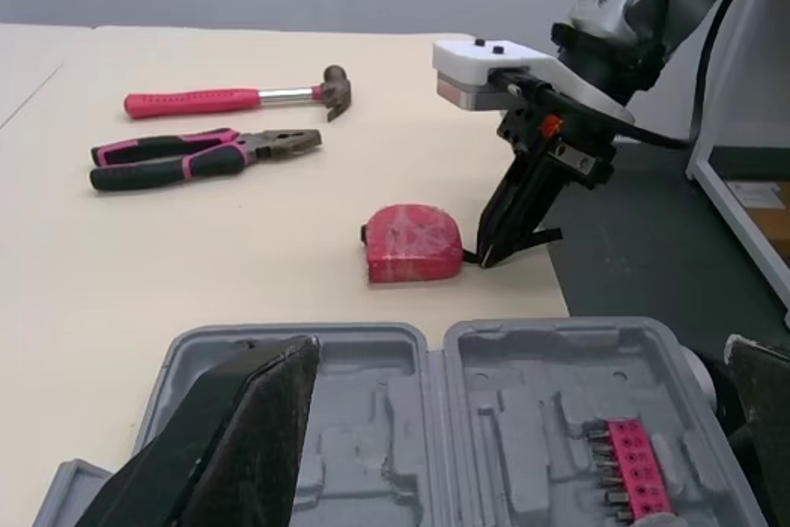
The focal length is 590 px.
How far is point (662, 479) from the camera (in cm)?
24.6
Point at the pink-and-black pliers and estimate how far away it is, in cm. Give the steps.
Location: (149, 161)
Opposite edges: (92, 170), (320, 138)
Apparent span = √((320 − 92)² + (170 − 138)²) = 230 px
Actual span ≈ 15.1 cm
Distance = focal length × actual span / apparent span = 590 × 15.1 / 230 = 38.7 cm
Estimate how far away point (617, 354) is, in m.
0.308
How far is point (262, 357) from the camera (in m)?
0.082
